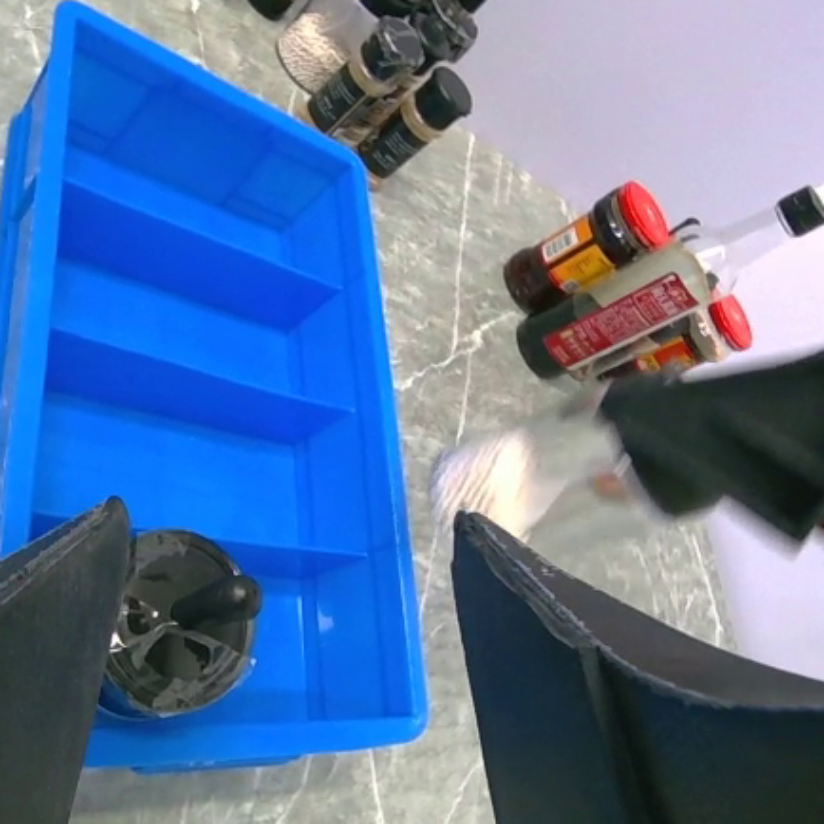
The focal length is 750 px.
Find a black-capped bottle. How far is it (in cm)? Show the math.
Pixel: (441, 99)
Endpoints: (395, 112), (428, 145)
Size in the image = √((428 - 395)² + (145 - 112)²) = 47 px
Real size ≈ 3.6 cm
Distance from the camera = focal length × real size / size in the image = 750 × 3.6 / 47 = 57.4 cm
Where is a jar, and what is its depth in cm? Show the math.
Pixel: (621, 226)
Endpoints: (569, 224), (600, 277)
Size in the image = √((600 - 569)² + (277 - 224)²) = 61 px
Real size ≈ 5.6 cm
Distance from the camera = focal length × real size / size in the image = 750 × 5.6 / 61 = 68.9 cm
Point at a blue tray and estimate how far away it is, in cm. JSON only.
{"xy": [242, 217], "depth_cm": 49.9}
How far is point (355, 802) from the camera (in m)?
0.406
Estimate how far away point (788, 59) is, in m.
0.718
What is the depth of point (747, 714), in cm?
4.8
